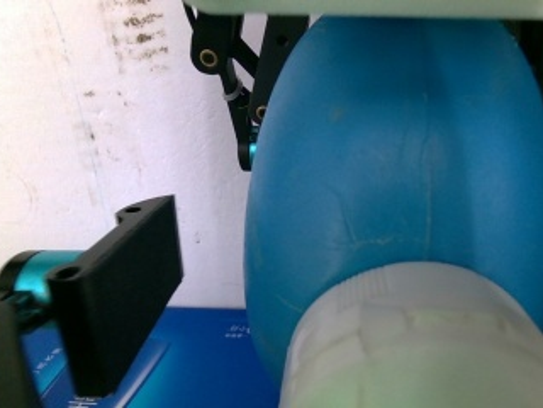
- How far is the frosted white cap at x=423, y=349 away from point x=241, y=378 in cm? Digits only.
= 23.8
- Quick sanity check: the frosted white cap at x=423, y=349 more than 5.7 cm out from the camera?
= no
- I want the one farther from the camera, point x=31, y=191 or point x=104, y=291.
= point x=31, y=191
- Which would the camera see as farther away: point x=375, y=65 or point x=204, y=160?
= point x=204, y=160
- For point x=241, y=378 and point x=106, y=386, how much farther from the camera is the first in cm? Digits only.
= 17.5
